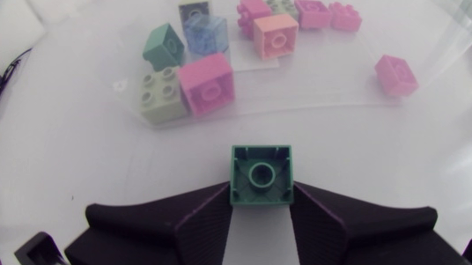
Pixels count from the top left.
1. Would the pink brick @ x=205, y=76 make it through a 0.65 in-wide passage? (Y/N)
N.
